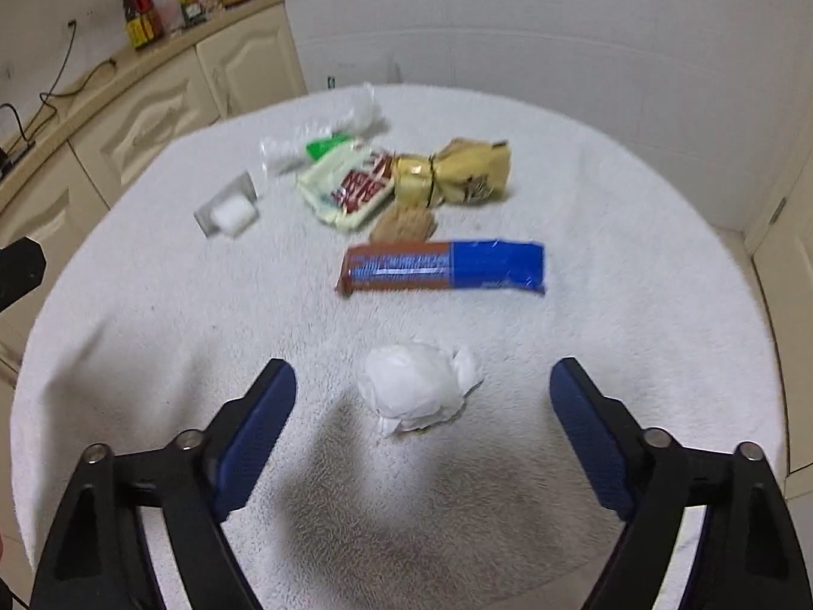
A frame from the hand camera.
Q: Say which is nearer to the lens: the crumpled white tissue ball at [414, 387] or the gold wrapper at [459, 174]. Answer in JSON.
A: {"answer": "crumpled white tissue ball"}
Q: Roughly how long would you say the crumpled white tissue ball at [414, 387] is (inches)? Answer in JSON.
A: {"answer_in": 2}
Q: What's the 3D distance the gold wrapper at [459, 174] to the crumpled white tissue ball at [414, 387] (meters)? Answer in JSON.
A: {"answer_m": 0.12}
